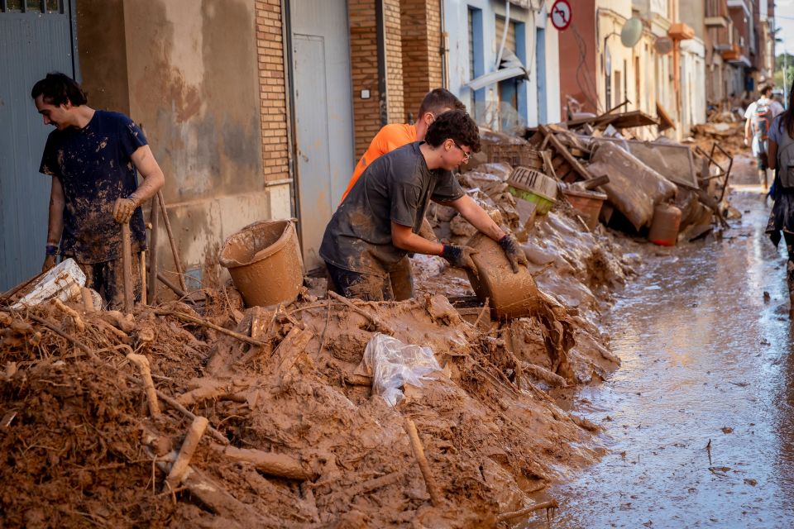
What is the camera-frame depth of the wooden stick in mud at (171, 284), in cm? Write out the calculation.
Edges: (156, 274), (183, 296)
Actual span across the line of sight ≈ 22.8 cm
Apparent span = sqrt((183 - 156)^2 + (296 - 274)^2) = 35 px
Focal length ≈ 990 px
Distance from the camera = focal length * actual span / apparent span = 990 * 22.8 / 35 = 644.9 cm
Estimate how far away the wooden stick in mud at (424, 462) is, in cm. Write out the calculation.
Edges: (406, 417), (438, 505)
Actual span across the line of sight ≈ 37.7 cm
Apparent span = sqrt((438 - 406)^2 + (505 - 417)^2) = 94 px
Distance from the camera = focal length * actual span / apparent span = 990 * 37.7 / 94 = 397.1 cm
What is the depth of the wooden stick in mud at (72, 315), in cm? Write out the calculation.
Edges: (53, 298), (84, 329)
Actual span across the line of sight ≈ 19.7 cm
Apparent span = sqrt((84 - 53)^2 + (329 - 298)^2) = 44 px
Distance from the camera = focal length * actual span / apparent span = 990 * 19.7 / 44 = 443.2 cm
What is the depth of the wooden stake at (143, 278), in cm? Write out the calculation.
Edges: (142, 251), (144, 305)
Actual span across the line of sight ≈ 31.0 cm
Apparent span = sqrt((144 - 142)^2 + (305 - 251)^2) = 54 px
Distance from the camera = focal length * actual span / apparent span = 990 * 31.0 / 54 = 568.3 cm
